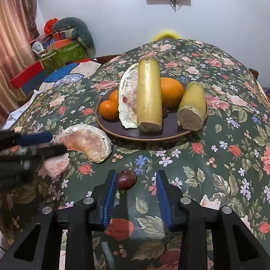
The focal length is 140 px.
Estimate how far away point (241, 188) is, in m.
0.127
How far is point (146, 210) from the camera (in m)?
0.131
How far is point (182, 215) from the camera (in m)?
0.066
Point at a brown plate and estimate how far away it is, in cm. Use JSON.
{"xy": [151, 139], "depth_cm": 16.9}
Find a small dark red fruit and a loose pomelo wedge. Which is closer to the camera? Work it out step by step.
Small dark red fruit: pixel (126, 180), depth: about 14.6 cm
Loose pomelo wedge: pixel (87, 142), depth: about 19.1 cm
Depths: 14.6 < 19.1
Answer: small dark red fruit
